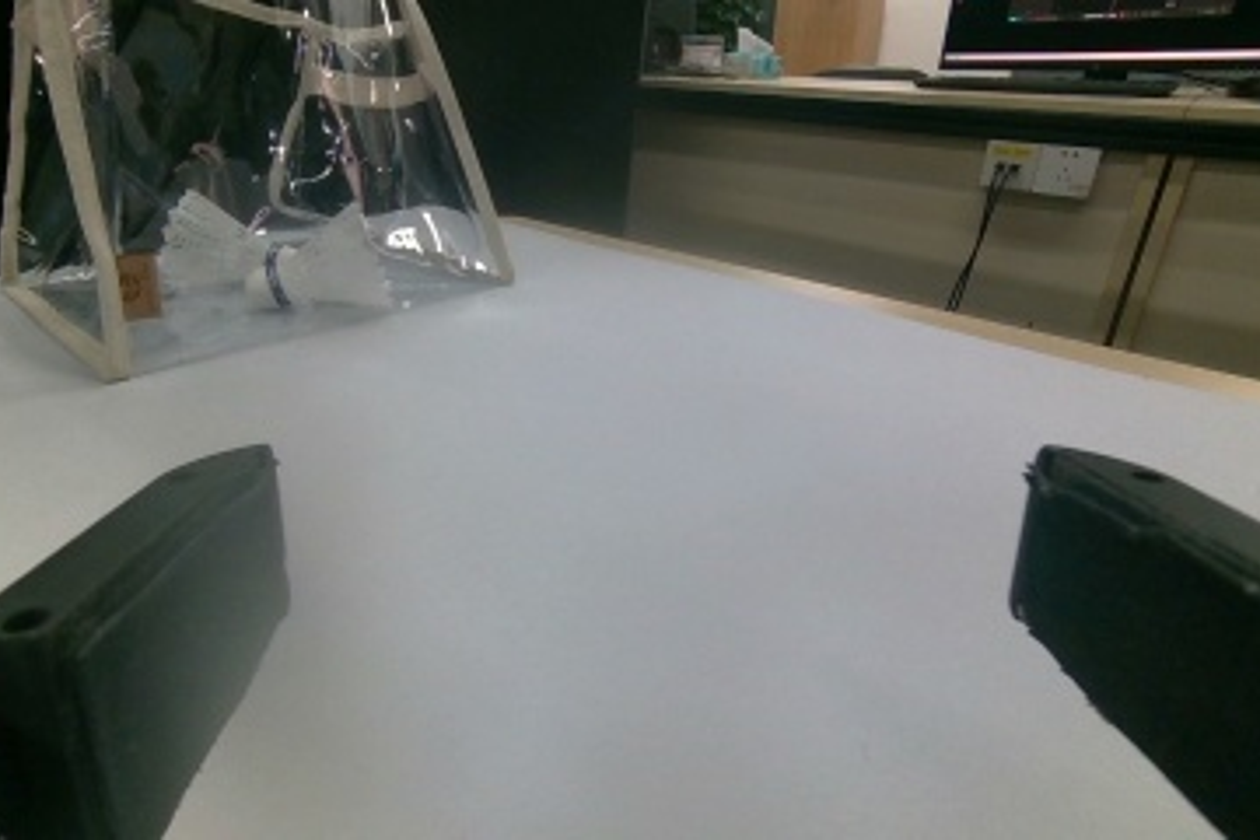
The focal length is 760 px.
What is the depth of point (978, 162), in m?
1.209
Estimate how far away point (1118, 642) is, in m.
0.074
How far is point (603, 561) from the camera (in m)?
0.238
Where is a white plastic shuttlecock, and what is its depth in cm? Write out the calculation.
Position in the image: (320, 271)
Endpoints: (259, 303), (371, 255)
Size in pixels = √((371 - 259)² + (303 - 255)²) = 122 px
True size ≈ 6.9 cm
Depth = focal length × true size / size in pixels = 760 × 6.9 / 122 = 43.0 cm
